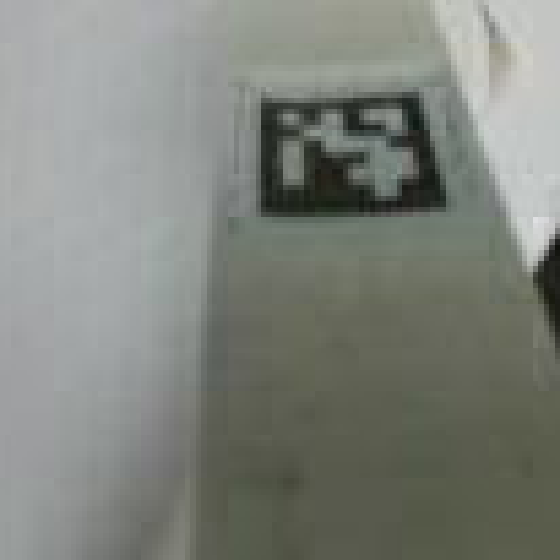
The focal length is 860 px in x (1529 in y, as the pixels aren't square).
camera to point [149, 193] distance pls
Measure in centimeters. Just the number. -> 18.2
camera to the leg @ [388, 426] distance pls
Measure in centimeters. Just the number. -> 7.2
camera to point [67, 149] distance pls
Measure in centimeters. Just the number. -> 17.9
camera to point [187, 89] distance pls
Measure in centimeters. Just the number. -> 17.7
camera to point [426, 296] distance pls
Measure in centimeters. Just the number. -> 8.2
camera to point [459, 29] distance pls
Measure in centimeters. Just the number. -> 15.1
